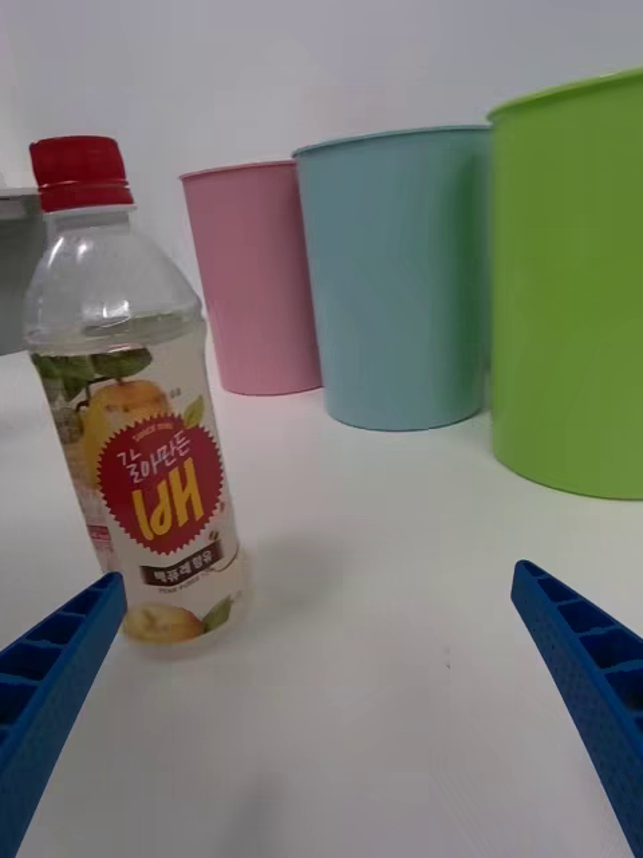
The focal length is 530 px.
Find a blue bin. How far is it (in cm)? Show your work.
Pixel: (398, 251)
Edges: (390, 133), (422, 428)
Size in the image = sqrt((422 - 390)^2 + (428 - 133)^2) = 297 px
True size ≈ 22.0 cm
Depth = focal length * true size / size in the image = 530 * 22.0 / 297 = 39.3 cm
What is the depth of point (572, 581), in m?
0.257
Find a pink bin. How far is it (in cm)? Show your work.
Pixel: (248, 236)
Edges: (237, 167), (267, 393)
Size in the image = sqrt((267 - 237)^2 + (393 - 167)^2) = 228 px
True size ≈ 21.8 cm
Depth = focal length * true size / size in the image = 530 * 21.8 / 228 = 50.7 cm
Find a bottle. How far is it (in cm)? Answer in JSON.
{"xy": [119, 353], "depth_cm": 18.2}
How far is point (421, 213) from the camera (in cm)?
37.2
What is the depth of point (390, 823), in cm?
16.4
